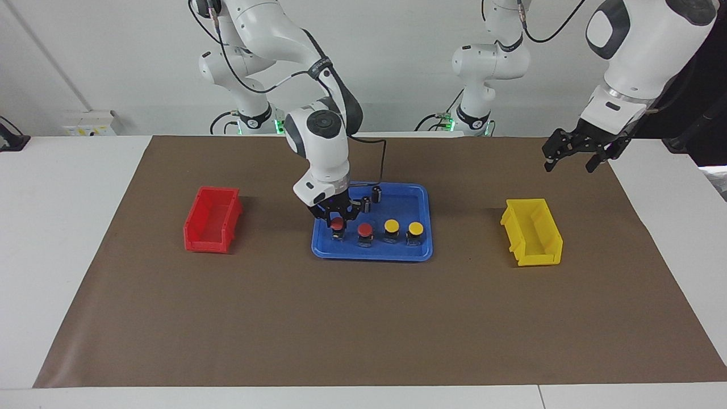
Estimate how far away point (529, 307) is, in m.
0.893
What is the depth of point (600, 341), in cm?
84.8
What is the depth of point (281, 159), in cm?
117.6
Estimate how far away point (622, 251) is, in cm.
99.7
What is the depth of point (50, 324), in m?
0.847
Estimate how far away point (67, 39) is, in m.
1.536
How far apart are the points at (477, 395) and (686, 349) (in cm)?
54.0
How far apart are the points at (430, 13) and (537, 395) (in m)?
1.457
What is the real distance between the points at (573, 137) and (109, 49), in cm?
190.6
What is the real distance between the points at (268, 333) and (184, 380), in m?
0.200
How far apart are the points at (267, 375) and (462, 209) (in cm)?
70.2
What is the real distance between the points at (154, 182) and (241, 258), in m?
0.420
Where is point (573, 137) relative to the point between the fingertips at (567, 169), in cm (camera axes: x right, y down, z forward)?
-3.6, -5.3, -8.4
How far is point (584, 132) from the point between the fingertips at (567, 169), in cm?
12.3
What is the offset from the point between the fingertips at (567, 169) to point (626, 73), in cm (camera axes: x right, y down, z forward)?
-2.8, -13.0, -20.7
